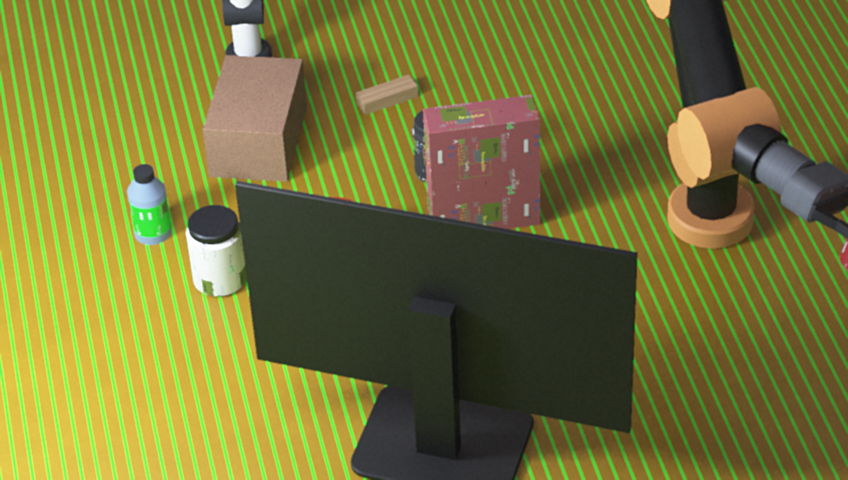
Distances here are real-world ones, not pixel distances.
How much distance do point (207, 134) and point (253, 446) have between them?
565 mm

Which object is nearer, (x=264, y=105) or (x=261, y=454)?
(x=261, y=454)

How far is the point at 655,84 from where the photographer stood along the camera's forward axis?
11.852ft

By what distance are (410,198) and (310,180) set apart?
0.160 m

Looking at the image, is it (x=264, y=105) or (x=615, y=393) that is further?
(x=264, y=105)

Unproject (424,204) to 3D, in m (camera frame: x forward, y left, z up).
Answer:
(3.428, -0.001, 0.053)

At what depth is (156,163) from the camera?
11.545 feet

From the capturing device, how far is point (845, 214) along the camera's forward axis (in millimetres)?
3377

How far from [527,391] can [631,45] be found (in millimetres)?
921

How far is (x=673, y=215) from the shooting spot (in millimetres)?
3341

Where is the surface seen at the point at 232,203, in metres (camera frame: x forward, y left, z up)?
(3.445, 0.289, 0.055)

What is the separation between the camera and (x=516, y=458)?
3040 mm

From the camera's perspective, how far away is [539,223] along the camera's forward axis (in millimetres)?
3383

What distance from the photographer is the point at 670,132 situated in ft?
10.770

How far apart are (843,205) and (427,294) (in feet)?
1.784

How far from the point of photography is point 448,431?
3.006 meters

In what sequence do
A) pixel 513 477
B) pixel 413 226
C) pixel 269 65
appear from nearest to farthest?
1. pixel 413 226
2. pixel 513 477
3. pixel 269 65

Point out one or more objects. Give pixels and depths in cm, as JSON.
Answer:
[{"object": "box", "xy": [255, 118], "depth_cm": 343.8}]
